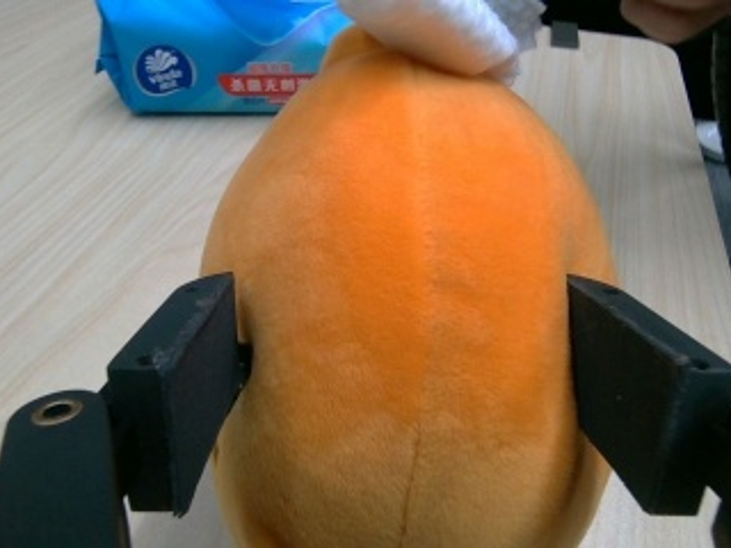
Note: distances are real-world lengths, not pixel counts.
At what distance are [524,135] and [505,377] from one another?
0.05 meters

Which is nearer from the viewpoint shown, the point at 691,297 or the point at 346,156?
the point at 346,156

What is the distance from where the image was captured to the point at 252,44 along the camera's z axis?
0.900 ft

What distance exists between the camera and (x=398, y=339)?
0.256 ft

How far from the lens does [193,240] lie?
0.772ft

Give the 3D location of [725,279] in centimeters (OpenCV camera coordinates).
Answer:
(16.2, 0.3, 22.7)

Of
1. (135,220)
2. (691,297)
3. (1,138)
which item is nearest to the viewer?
(691,297)

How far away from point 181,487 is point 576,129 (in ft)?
1.02

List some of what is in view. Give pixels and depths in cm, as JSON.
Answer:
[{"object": "fruit", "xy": [414, 284], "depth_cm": 7.9}]

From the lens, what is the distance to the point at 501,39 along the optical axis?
9.9 cm

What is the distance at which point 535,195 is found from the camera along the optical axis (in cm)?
9.1

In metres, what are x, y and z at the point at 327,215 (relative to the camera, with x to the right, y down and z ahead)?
(-0.006, -0.010, 0.084)

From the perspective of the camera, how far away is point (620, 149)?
296mm

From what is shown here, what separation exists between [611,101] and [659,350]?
0.32m

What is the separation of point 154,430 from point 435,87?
76 mm

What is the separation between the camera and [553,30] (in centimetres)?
40.8

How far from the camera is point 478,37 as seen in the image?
0.311 feet

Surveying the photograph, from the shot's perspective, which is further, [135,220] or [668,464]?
[135,220]
